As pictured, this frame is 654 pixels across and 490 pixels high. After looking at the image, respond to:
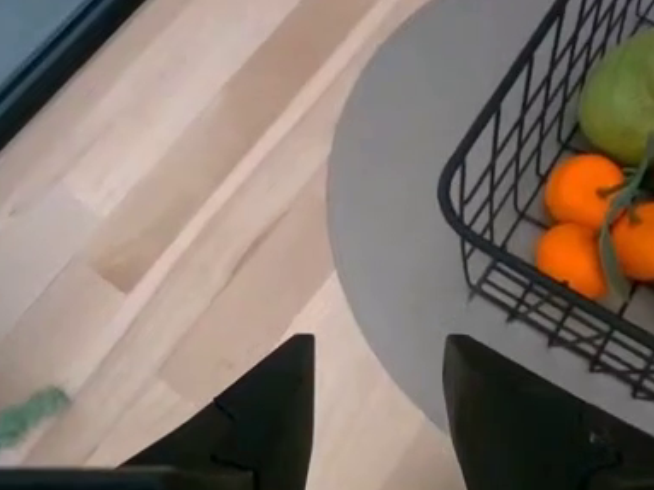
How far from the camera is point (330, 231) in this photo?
35.3cm

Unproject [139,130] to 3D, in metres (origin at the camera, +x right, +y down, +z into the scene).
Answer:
(-0.132, -0.080, 0.391)

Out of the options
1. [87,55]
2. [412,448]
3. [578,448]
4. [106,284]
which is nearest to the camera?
[578,448]

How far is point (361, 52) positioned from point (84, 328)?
0.874 ft

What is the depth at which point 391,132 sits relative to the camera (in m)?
0.375

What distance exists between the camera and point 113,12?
0.420 metres

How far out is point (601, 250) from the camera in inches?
11.17

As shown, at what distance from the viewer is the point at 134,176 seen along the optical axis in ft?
1.240

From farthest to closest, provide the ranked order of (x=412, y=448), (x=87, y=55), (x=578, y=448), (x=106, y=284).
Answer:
(x=87, y=55)
(x=106, y=284)
(x=412, y=448)
(x=578, y=448)

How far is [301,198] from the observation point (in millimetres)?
364

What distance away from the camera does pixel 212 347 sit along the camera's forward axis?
1.089 feet

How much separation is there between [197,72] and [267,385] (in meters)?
0.366

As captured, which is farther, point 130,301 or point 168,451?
point 130,301

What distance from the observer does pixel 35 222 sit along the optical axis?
1.213 feet

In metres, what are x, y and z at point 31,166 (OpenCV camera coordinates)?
(-0.207, -0.055, 0.386)

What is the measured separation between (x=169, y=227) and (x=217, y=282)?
0.051 meters

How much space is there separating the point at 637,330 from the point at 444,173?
8.9 cm

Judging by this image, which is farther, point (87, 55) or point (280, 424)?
point (87, 55)

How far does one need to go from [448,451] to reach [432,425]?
16 mm

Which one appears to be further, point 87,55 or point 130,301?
point 87,55

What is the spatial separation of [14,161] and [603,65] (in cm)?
38.7

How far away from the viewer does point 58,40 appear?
40.5 centimetres

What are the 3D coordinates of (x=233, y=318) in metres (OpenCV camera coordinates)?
(-0.058, 0.045, 0.338)
